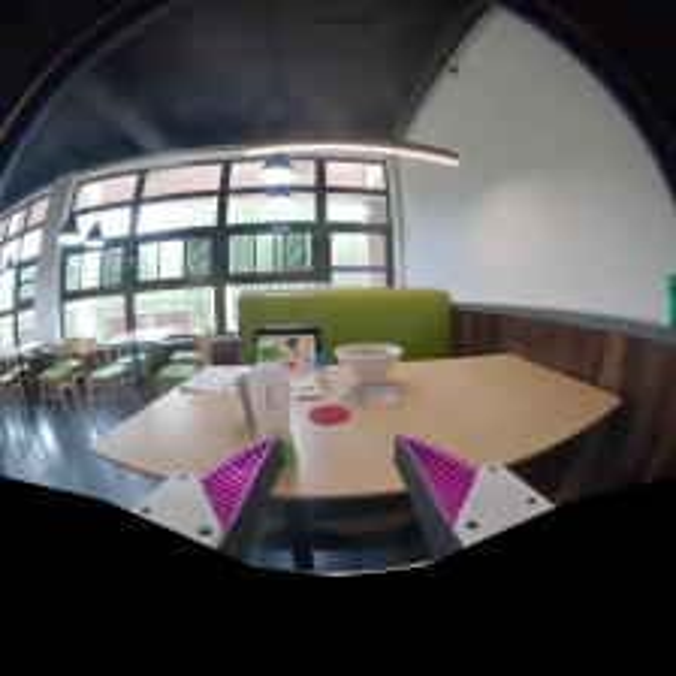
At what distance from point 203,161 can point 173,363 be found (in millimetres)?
2803

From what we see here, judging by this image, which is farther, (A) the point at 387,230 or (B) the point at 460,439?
(A) the point at 387,230

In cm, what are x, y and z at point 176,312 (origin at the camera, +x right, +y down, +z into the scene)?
(-211.4, -32.2, 297.8)

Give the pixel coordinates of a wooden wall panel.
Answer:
(589, 348)

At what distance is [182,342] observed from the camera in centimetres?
276.3

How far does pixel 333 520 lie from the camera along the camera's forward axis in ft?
3.34

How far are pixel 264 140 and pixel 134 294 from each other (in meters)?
2.90

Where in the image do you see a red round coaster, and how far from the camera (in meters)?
[330,414], 0.545 meters

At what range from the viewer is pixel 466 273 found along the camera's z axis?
1.74 metres

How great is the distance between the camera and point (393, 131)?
2.61 m

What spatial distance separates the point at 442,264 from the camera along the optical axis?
2.11m

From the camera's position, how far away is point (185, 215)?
2826mm

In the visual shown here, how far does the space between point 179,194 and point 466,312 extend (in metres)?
3.67

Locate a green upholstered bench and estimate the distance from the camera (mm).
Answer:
(348, 315), 1508 mm

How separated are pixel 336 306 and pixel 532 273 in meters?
1.11

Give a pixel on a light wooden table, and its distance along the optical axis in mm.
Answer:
(424, 417), 508 mm

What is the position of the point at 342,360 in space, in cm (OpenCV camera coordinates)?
(1.2, 6.6, 73.9)

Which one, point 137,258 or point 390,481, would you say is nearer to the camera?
point 390,481

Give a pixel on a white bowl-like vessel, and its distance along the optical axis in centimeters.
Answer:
(369, 366), 69.0 centimeters

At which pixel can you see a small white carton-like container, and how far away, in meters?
[267, 399], 0.334 meters

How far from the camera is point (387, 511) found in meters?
1.06

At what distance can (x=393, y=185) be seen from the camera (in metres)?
3.10

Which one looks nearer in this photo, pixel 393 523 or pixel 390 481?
pixel 390 481
